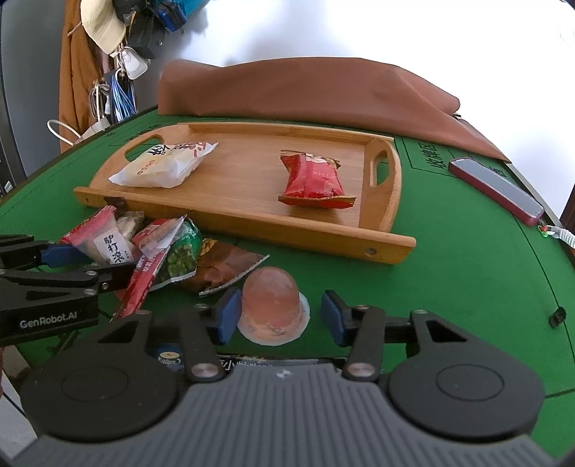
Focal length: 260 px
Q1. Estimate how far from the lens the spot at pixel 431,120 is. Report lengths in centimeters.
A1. ~44.4 centimeters

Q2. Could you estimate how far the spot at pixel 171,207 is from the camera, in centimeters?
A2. ~22.5 centimeters

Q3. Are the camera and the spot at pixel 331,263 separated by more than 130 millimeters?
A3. yes

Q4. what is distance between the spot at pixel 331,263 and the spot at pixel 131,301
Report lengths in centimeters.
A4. ~14.6 centimeters

